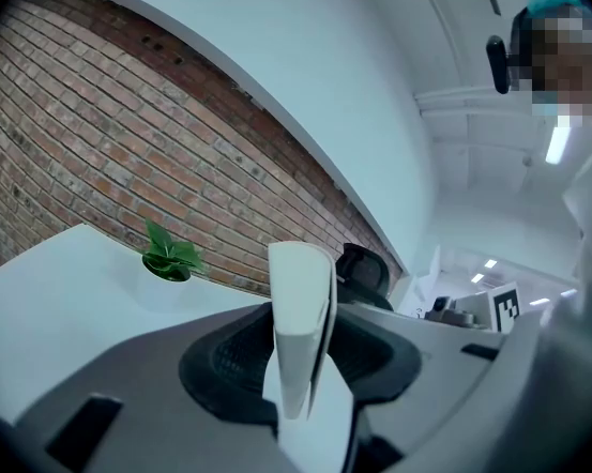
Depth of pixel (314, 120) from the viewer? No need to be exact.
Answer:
Roughly 589 mm.
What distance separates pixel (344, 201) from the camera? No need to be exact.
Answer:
Roughly 1026 mm.
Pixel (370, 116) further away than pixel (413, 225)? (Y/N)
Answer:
N.
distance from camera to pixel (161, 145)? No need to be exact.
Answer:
Roughly 428 mm.
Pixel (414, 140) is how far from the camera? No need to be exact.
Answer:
Roughly 1191 mm.
